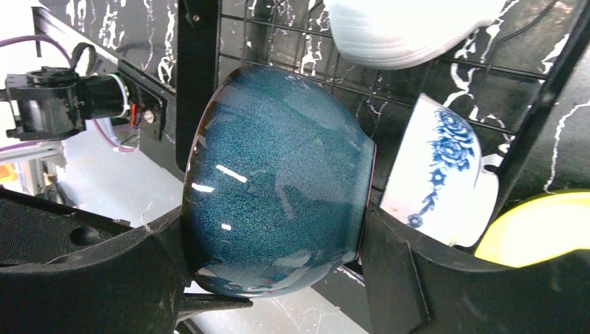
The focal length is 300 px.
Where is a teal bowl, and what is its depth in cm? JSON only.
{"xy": [279, 168], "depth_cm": 11.0}
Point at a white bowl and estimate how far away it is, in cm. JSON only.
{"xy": [392, 34], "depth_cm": 14.1}
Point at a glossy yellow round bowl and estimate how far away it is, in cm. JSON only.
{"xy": [541, 229], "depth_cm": 20.3}
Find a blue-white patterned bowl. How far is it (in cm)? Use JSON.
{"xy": [437, 166], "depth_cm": 14.8}
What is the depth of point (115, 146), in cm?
53.5
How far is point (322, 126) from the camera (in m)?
0.119
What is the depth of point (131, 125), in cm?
47.1
